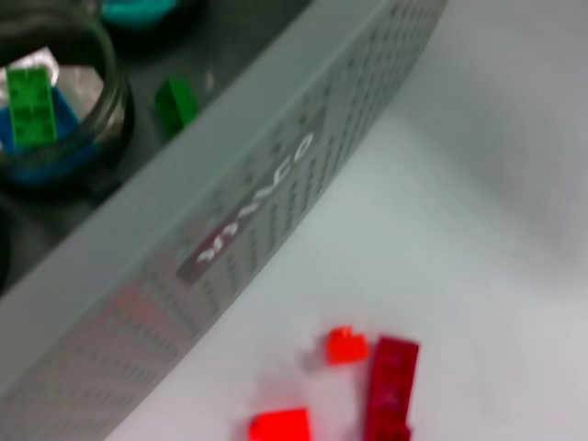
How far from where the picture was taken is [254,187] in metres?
0.131

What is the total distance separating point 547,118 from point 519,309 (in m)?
0.094

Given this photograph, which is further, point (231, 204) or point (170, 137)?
point (170, 137)

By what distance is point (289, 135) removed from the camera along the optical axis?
12.8cm

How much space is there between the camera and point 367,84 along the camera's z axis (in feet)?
0.565

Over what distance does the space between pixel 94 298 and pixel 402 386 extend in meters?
0.167

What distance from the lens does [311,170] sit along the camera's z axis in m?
0.178

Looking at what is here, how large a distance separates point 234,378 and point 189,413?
2.2 centimetres

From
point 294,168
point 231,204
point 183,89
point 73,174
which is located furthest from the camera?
point 183,89

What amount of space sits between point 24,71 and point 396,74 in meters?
0.151

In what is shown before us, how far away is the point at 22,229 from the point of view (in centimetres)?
23.7

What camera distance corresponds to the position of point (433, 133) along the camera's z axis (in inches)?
10.38

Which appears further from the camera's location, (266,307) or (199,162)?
(266,307)

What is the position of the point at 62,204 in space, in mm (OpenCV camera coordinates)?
(-97, -8, 241)

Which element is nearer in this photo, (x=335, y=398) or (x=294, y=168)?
(x=294, y=168)

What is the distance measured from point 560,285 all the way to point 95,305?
0.218 m

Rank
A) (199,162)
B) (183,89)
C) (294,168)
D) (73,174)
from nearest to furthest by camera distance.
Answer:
(199,162)
(294,168)
(73,174)
(183,89)

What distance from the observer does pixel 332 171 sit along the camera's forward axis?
0.218m

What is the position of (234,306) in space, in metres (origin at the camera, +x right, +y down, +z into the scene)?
(-0.022, 0.035, 0.235)

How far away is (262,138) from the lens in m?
0.092

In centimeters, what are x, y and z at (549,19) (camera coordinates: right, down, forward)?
(13.3, -10.4, 28.7)

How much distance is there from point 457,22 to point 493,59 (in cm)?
2.6

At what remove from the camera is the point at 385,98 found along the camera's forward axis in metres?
0.234
